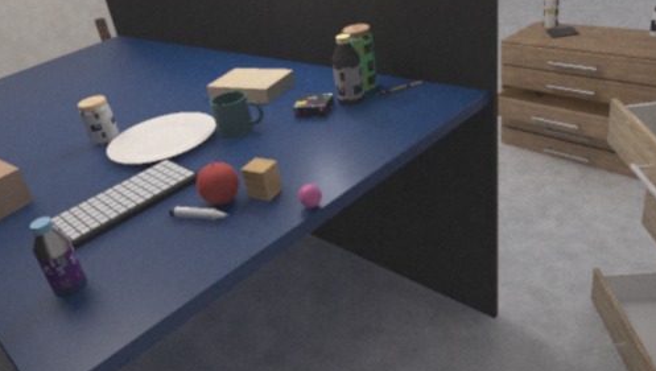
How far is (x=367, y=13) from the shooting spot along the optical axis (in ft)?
4.524

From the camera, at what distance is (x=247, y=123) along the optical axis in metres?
1.248

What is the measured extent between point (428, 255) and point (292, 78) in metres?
0.651

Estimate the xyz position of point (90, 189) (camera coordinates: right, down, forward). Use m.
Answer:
(-0.505, 0.008, 1.132)

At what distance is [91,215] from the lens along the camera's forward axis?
100.0 centimetres

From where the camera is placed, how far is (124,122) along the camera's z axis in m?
1.446

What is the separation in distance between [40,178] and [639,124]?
4.238 feet

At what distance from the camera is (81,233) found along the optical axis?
0.955 m

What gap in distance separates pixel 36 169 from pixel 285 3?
808 mm

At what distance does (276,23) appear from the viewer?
5.343ft

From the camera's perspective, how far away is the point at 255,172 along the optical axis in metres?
0.965

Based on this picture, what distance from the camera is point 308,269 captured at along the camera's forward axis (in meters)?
1.879

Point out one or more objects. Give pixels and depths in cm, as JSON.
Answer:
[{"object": "bottle", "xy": [57, 259], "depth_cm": 79.6}, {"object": "jar", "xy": [98, 120], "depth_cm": 128.7}, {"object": "box", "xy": [313, 106], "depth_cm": 125.9}, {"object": "block", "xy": [262, 178], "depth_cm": 96.5}]

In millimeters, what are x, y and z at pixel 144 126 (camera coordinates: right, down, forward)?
(-467, -151, 1363)
